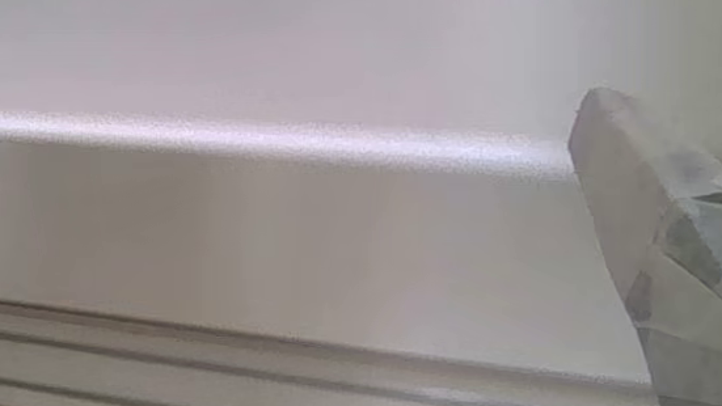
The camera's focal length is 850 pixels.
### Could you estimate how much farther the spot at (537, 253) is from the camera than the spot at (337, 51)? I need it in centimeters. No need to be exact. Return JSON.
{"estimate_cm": 42}

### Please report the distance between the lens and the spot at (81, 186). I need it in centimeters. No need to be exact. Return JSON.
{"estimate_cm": 75}

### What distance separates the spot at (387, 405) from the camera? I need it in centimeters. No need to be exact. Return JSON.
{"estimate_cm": 69}

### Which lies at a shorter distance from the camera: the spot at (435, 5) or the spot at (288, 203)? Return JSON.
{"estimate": "spot at (435, 5)"}

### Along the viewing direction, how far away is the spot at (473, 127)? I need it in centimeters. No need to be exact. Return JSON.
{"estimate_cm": 27}

